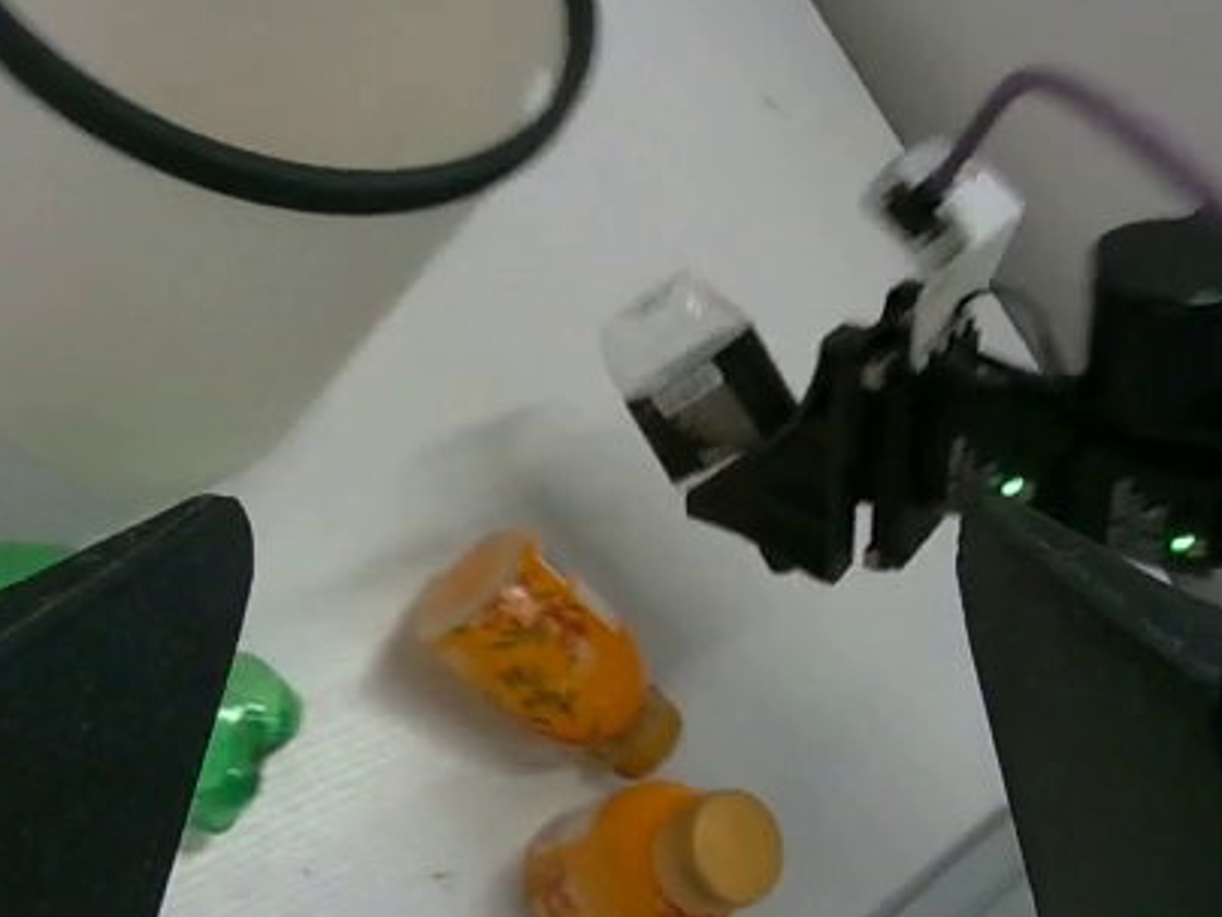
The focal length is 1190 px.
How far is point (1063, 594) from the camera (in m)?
0.11
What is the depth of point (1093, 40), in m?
0.78
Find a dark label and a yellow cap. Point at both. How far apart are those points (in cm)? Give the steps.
Dark label: pixel (715, 407), depth ≈ 47.3 cm
Yellow cap: pixel (721, 851), depth ≈ 40.7 cm
Difference across the image ≈ 15.3 cm
Depth difference = 47.3 - 40.7 = 6.6 cm
Total distance = √(difference across the image² + depth difference²) = √(15.3² + 6.6²) = 16.7 cm
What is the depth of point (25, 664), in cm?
9.8
